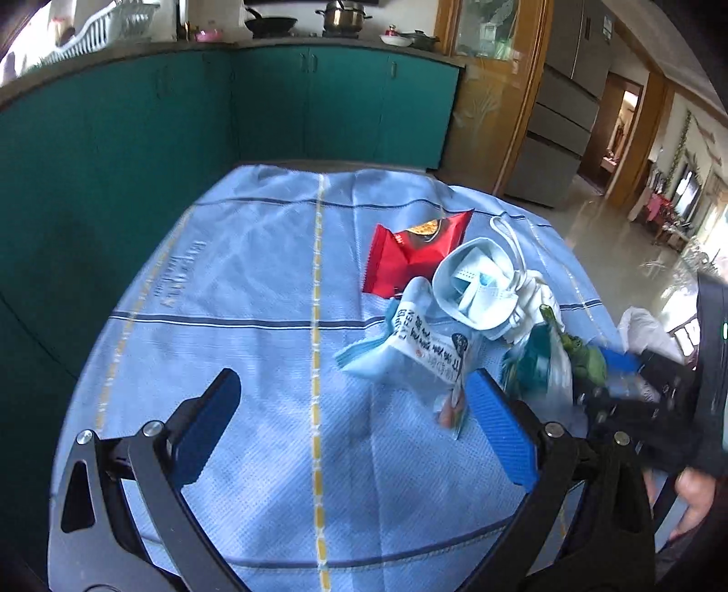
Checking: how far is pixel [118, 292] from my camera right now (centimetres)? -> 49.9
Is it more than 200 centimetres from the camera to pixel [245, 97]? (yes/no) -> No
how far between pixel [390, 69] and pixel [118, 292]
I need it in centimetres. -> 153.6
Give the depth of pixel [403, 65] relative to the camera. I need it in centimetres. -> 110.1
